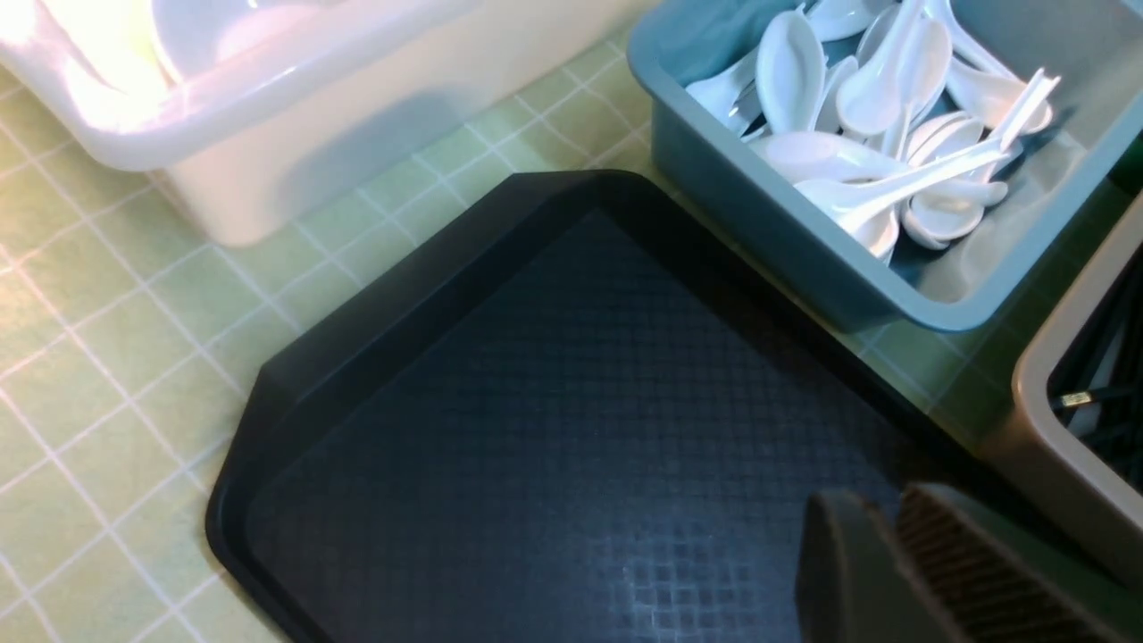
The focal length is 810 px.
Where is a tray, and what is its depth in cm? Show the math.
Pixel: (541, 440)
Opposite edges: (247, 407), (911, 407)
Apparent size = 911 − 247 = 664 px
Actual size ≈ 34.4 cm
Distance from the camera = focal length × actual size / apparent size = 810 × 34.4 / 664 = 42.0 cm
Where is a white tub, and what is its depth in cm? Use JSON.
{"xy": [406, 81], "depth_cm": 41.4}
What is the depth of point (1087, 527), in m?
0.41
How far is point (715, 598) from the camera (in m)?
0.40
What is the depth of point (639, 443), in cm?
42.4
